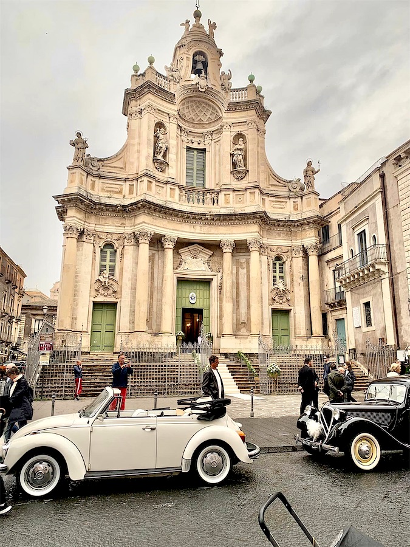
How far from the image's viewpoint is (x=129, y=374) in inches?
430

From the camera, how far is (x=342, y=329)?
26.6m

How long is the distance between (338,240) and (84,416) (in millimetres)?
25910

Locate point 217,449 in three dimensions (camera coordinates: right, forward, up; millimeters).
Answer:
(174, 5645, -2513)

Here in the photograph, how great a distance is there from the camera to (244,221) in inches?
1019

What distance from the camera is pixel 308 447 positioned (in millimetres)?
7055

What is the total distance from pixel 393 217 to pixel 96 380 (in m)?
15.7

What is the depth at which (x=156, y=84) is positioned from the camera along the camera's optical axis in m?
26.7

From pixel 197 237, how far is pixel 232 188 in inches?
172

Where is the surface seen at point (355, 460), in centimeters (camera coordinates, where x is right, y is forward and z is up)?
(243, 639, -303)

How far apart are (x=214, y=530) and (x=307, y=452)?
13.8 ft

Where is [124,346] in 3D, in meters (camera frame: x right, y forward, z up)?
(-4.60, 22.50, -4.17)

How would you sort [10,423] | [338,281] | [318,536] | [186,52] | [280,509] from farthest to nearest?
[186,52] → [338,281] → [10,423] → [280,509] → [318,536]

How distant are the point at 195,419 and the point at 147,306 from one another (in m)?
18.1

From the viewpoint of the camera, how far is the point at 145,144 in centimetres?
2556

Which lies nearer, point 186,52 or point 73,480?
point 73,480

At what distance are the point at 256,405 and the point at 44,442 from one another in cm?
1022

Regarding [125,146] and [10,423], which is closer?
[10,423]

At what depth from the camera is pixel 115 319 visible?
78.4ft

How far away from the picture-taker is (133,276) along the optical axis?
2409 cm

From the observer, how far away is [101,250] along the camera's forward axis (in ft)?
80.5

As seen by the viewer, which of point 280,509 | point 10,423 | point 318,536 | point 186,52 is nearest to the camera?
point 318,536

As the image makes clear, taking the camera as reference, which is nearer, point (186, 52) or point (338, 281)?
point (338, 281)
